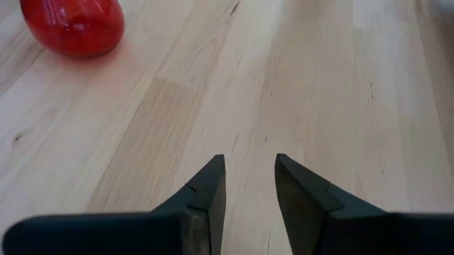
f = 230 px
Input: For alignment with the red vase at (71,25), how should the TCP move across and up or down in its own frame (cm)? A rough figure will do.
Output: It's 13cm left and 7cm up.
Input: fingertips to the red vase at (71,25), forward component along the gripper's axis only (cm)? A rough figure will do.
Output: 9cm more.
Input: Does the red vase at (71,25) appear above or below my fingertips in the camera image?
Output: In the camera image, the red vase at (71,25) is above the fingertips.
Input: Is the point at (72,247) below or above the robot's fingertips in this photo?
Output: In the photo, the point at (72,247) is below the robot's fingertips.
